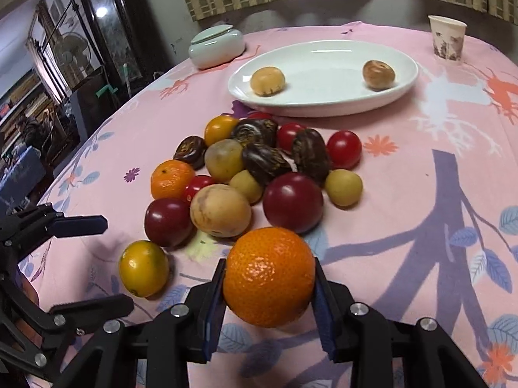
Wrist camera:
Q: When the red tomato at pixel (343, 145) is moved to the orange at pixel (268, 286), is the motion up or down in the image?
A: down
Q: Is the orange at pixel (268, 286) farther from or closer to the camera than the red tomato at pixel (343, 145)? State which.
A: closer
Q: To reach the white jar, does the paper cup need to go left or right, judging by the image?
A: left
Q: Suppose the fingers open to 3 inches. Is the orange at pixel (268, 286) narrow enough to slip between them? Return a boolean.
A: true
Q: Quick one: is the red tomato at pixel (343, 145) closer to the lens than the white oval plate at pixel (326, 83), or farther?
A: closer
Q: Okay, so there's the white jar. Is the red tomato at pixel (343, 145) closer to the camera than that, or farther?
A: closer
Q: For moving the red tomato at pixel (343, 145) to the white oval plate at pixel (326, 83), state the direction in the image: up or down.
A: up
